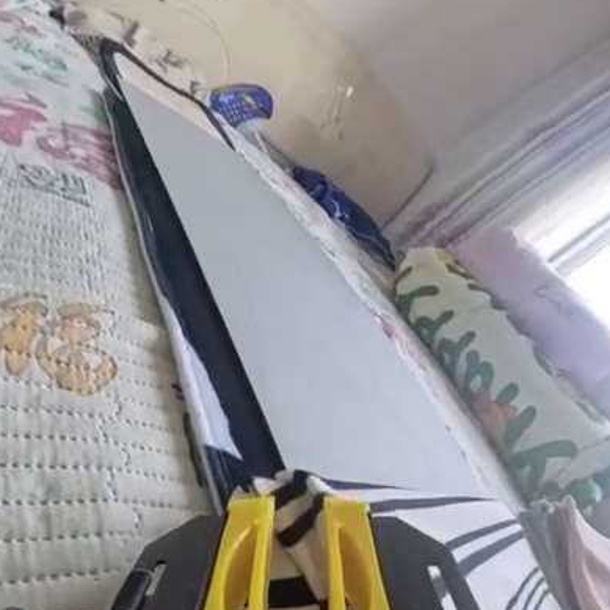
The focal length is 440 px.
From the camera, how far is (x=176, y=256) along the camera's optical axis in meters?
0.464

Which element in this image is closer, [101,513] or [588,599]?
[101,513]

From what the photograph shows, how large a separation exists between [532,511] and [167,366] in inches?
42.54

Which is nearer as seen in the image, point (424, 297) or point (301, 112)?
point (424, 297)

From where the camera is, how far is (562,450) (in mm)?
1294

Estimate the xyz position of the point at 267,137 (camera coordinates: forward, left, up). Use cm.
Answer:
(273.7, 21.9, 104.0)

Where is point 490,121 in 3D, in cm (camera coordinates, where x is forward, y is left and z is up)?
(315.9, -130.6, 145.6)

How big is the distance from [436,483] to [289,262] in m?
0.468

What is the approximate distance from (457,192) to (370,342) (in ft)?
8.049

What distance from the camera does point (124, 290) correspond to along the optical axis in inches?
13.96

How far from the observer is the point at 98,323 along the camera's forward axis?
0.292m

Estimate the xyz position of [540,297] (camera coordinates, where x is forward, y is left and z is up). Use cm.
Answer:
(181.2, -99.9, 10.0)

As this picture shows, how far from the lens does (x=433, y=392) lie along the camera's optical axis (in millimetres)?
1105

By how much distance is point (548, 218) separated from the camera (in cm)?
251.1

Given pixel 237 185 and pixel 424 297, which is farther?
pixel 424 297

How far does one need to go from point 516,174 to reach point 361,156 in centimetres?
100.7

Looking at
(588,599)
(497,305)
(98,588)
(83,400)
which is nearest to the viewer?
(98,588)

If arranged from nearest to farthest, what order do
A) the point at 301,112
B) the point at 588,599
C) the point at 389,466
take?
1. the point at 389,466
2. the point at 588,599
3. the point at 301,112

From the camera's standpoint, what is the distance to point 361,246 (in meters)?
2.687

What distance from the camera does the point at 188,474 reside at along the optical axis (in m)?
0.246

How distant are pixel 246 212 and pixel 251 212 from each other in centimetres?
3.1

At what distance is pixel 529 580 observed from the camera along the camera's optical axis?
59.4 cm

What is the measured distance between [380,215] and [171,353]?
3.229m
